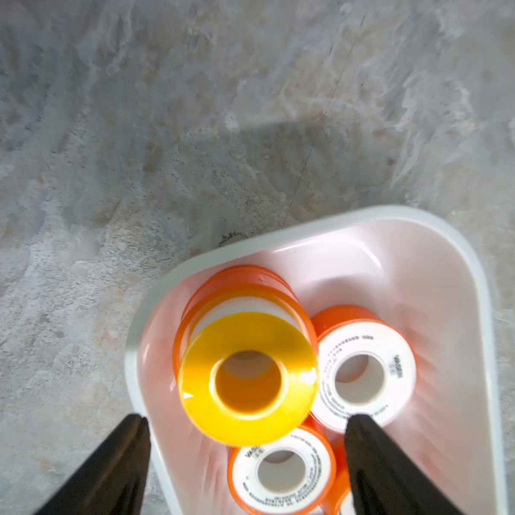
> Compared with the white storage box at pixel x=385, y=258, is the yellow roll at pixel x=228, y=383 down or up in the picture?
Down
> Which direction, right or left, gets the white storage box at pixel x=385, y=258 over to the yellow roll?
Left
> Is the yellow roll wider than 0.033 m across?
Yes
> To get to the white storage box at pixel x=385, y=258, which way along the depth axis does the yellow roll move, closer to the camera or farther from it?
Farther
